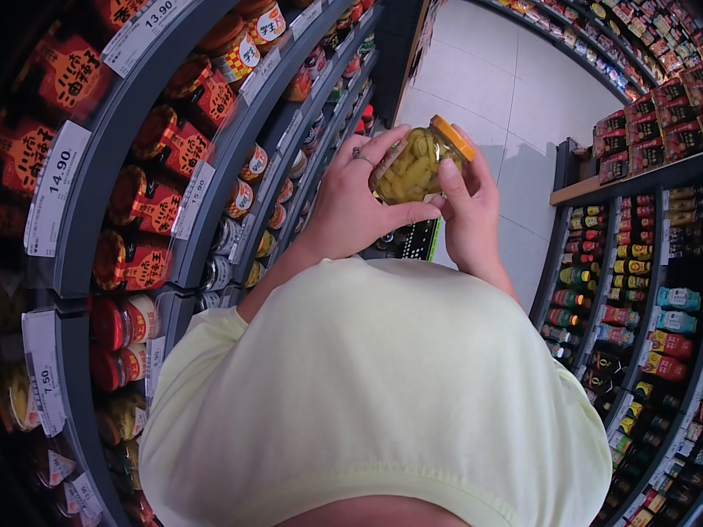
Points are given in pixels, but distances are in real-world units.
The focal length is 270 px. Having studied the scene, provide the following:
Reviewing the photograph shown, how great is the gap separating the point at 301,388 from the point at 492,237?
0.214 metres

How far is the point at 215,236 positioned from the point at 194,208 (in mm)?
117

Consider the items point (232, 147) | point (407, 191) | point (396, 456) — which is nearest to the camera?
point (396, 456)

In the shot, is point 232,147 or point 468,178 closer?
point 468,178

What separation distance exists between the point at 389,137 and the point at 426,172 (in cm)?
4.7

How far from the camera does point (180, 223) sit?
0.279 m

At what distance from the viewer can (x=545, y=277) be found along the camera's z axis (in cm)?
132.4

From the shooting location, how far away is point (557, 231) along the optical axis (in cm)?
132.3

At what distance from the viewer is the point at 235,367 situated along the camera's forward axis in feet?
0.553

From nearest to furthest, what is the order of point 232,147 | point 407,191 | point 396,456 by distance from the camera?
point 396,456 < point 407,191 < point 232,147

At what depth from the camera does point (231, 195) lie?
0.412 meters

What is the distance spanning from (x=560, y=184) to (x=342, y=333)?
196.4 centimetres

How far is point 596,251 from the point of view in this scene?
1.022 metres

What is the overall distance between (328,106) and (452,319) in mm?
724

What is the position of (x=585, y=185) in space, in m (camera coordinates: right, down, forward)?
(1.390, -0.490, 1.109)

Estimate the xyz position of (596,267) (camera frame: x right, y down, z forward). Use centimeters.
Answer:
(135.7, 1.2, 103.2)

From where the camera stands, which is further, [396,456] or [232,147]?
[232,147]

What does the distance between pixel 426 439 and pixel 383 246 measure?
1156 millimetres

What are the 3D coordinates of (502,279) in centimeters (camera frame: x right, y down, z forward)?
(15.9, 1.7, 25.2)

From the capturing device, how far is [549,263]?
52.22 inches

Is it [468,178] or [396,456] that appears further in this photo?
[468,178]

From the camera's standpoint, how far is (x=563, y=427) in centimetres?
12.4

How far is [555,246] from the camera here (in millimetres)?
1315
